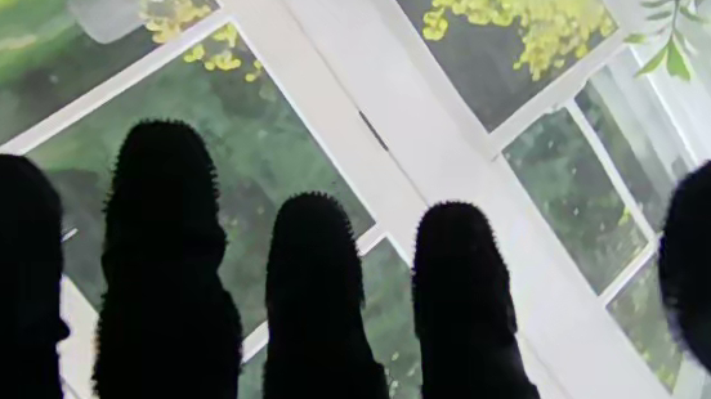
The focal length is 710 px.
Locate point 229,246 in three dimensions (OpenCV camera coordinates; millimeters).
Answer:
(-85, 31, 465)

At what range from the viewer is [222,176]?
468 millimetres

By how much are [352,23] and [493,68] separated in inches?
5.04

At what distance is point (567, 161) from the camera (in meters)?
0.604

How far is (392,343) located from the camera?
512 mm

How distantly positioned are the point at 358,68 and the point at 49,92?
8.64 inches

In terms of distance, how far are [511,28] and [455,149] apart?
0.120 metres

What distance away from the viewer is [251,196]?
1.563 feet

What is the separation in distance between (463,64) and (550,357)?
0.241 meters

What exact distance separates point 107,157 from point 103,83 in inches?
1.94

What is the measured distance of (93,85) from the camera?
1.439 feet

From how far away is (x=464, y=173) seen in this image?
21.89 inches

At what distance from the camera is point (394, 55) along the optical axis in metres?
0.538

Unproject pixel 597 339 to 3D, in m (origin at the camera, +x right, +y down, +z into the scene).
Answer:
(0.195, 0.114, 0.602)

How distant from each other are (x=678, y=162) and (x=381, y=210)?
309 mm

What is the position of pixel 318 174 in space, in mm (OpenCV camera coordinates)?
(-27, -18, 500)

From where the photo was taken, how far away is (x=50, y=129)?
424 mm

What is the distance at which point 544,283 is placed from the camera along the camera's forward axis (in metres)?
0.582
